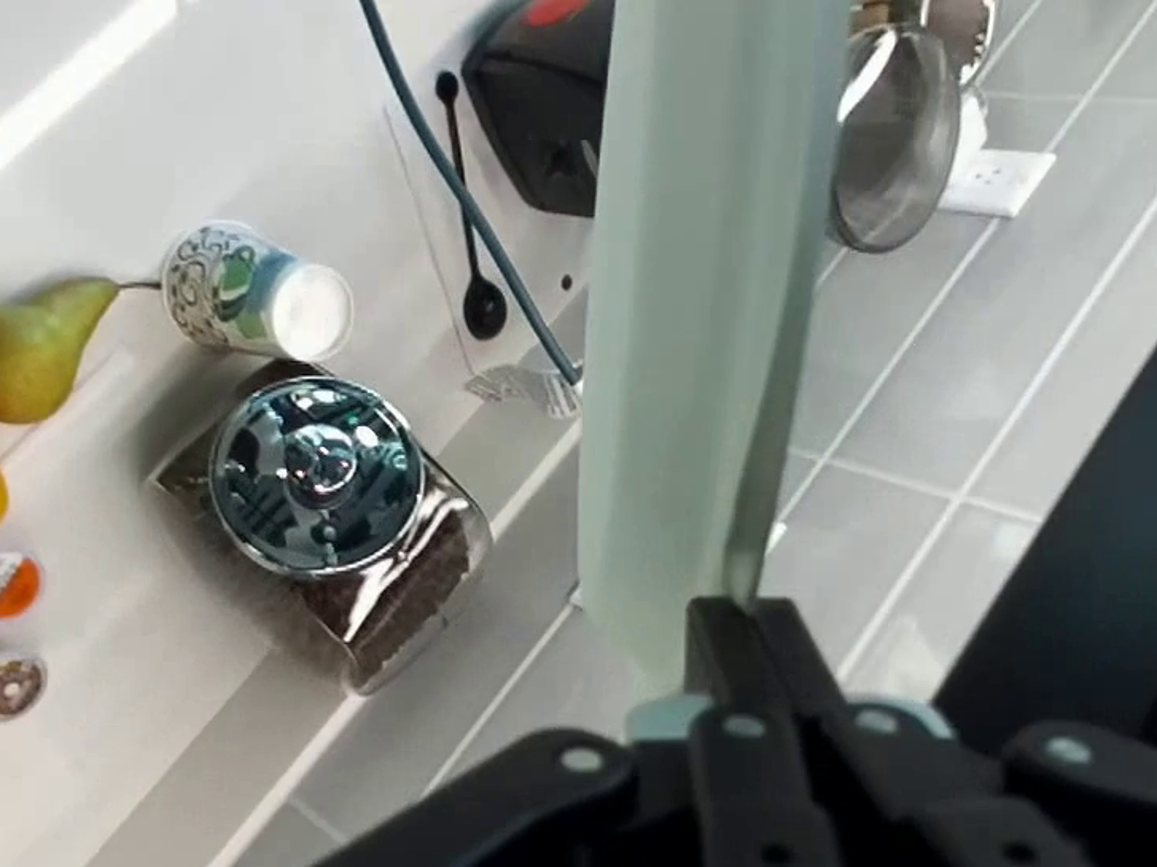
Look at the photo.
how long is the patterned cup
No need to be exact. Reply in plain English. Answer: Around 14 cm long.
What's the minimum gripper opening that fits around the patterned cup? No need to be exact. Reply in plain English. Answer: Looks like 7 cm.
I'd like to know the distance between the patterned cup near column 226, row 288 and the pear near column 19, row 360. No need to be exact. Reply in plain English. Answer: Roughly 13 cm.
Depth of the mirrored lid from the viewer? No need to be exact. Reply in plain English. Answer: Close to 70 cm.
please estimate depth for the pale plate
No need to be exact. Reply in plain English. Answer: The pale plate sits about 16 cm away.
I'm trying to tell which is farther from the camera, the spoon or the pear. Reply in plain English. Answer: The farther one is the spoon.
